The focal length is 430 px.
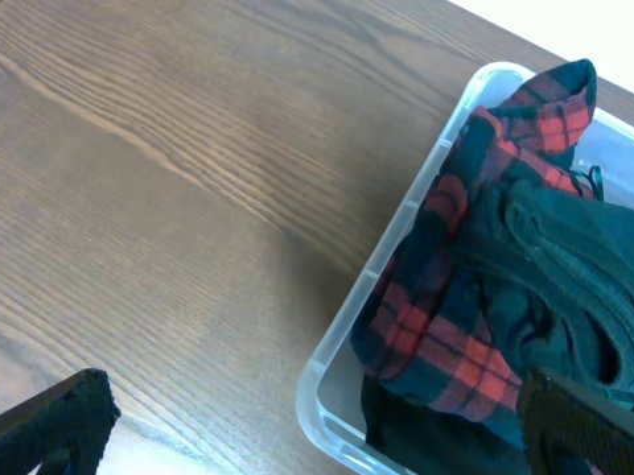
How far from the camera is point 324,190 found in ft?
1.306

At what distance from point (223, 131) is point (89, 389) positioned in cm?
34.7

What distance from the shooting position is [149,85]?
1.363 ft

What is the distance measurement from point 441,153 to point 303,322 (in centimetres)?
17.5

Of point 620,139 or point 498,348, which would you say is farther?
point 620,139

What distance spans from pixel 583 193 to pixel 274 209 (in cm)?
23.6

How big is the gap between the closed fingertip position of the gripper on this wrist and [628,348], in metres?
0.173

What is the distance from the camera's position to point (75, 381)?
0.284 ft

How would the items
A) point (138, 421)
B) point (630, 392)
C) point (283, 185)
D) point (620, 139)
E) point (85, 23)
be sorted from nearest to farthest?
point (630, 392) < point (620, 139) < point (138, 421) < point (283, 185) < point (85, 23)

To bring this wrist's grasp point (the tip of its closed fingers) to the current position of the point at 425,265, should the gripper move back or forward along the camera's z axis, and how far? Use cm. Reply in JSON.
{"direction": "forward", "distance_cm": 14.8}

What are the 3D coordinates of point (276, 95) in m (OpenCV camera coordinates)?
(-0.041, -0.142, 0.429)

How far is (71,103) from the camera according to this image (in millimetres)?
398

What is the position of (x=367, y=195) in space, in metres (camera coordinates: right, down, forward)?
(0.047, -0.039, 0.402)

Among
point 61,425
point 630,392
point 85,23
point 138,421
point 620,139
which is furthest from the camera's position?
point 85,23

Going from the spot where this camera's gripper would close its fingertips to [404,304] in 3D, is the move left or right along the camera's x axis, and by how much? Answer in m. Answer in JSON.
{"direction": "right", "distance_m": 0.052}

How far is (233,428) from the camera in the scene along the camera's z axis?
1.051ft

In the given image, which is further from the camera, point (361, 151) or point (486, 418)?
point (361, 151)

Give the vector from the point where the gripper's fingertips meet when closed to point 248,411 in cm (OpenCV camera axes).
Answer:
(-4.9, 9.9, 23.1)

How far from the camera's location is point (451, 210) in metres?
0.246

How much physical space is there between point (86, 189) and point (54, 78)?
0.128 m

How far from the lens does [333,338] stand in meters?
0.219

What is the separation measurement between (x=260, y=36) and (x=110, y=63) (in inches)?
6.12

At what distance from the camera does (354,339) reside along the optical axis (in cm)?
22.5

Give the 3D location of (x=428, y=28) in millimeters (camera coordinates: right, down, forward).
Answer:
(125, -235, 483)

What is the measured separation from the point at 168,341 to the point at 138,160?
16.7 centimetres

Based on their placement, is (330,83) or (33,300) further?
(330,83)

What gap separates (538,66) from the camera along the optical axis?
48.1 cm
